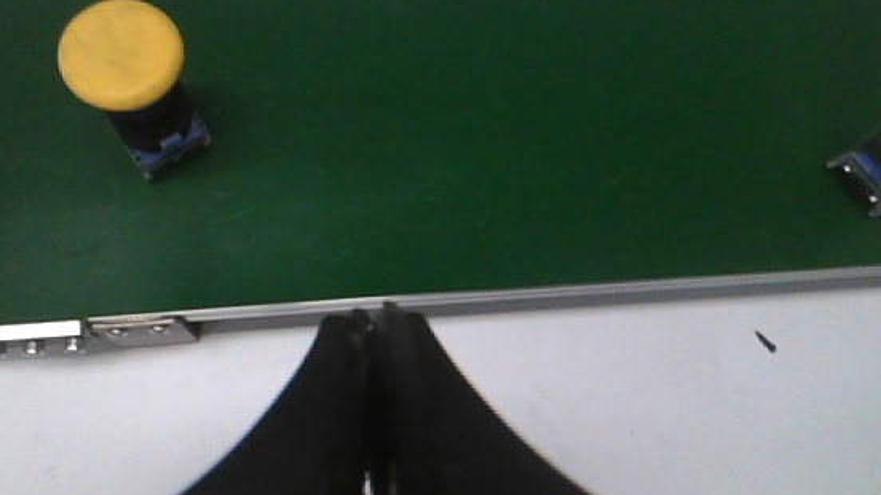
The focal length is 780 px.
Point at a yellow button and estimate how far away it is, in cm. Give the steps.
Pixel: (120, 47)
Edge pixels: (58, 55), (184, 55)
Span in pixels = 184 - 58 = 126 px
Real span ≈ 3.7 cm
Distance from the camera = focal length * real span / span in pixels = 780 * 3.7 / 126 = 22.9 cm
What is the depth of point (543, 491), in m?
0.07
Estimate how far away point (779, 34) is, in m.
0.36
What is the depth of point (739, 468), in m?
0.37
